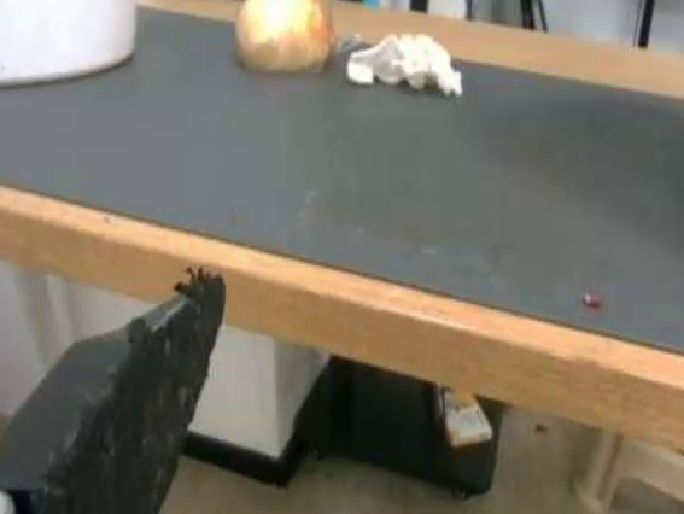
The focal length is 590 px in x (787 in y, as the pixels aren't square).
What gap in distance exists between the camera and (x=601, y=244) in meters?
0.287

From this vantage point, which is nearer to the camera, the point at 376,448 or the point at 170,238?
the point at 170,238

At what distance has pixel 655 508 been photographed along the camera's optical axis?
1234 mm

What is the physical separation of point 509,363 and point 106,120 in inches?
11.78

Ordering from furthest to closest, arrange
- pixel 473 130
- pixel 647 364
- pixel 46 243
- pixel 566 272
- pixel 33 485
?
pixel 473 130 → pixel 46 243 → pixel 566 272 → pixel 647 364 → pixel 33 485

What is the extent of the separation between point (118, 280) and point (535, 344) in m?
0.202

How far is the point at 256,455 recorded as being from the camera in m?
1.300

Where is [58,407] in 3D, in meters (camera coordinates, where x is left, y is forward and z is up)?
(0.041, 0.092, -0.017)

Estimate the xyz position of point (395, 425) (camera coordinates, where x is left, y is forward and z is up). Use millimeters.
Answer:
(-124, 1326, -288)

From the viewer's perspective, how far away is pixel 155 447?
0.343ft

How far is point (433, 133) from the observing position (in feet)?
1.348

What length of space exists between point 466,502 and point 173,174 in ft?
3.473

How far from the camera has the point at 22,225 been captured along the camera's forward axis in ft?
1.045

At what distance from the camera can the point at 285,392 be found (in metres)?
1.284

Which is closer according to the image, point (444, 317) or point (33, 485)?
point (33, 485)

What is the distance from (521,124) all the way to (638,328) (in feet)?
0.751

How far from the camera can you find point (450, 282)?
257 millimetres

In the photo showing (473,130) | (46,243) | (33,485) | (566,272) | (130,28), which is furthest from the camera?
(130,28)

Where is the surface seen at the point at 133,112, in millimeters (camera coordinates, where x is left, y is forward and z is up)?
(139, 424, 73)

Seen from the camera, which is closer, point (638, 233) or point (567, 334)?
point (567, 334)

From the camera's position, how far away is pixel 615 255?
0.912ft

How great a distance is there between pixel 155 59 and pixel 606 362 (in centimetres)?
44.2

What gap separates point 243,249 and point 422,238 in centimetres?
8.6
